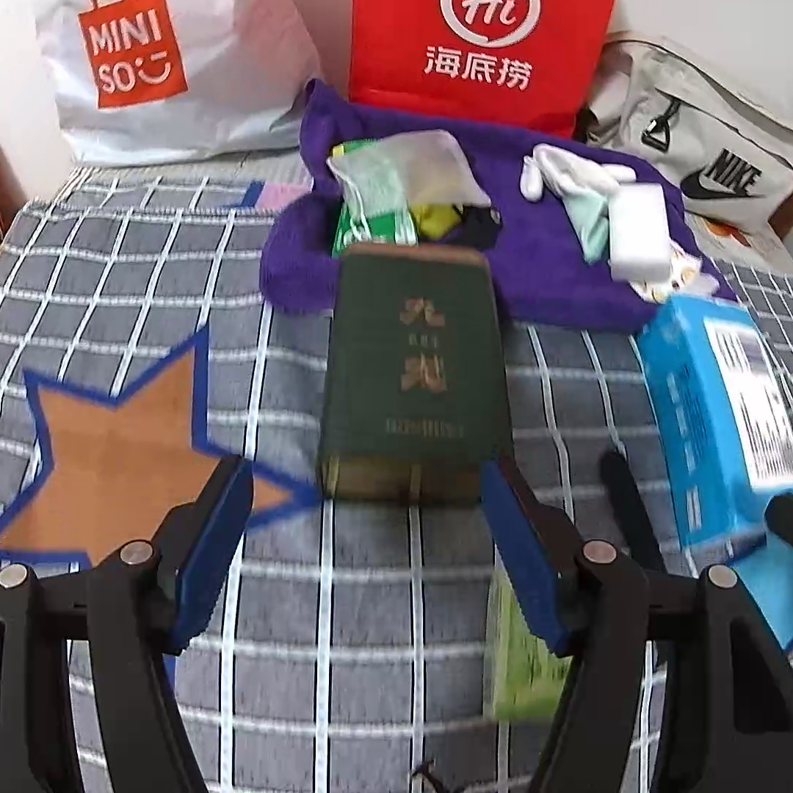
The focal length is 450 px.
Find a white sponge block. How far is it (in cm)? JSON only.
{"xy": [641, 247], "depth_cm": 29.2}
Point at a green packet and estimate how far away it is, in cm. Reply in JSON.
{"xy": [523, 675], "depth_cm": 14.8}
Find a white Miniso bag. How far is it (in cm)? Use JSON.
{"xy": [172, 45], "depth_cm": 24.4}
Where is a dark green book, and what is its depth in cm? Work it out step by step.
Location: (417, 407)
Opposite edges: (327, 368), (504, 378)
Span in the image = sqrt((504 - 327)**2 + (378 - 368)**2) = 177 px
Physical span ~ 7.6 cm
Depth = focal length * physical span / span in the image = 450 * 7.6 / 177 = 19.3 cm
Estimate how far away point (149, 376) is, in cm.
24.1
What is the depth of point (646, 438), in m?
0.246
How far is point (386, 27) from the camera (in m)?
0.313
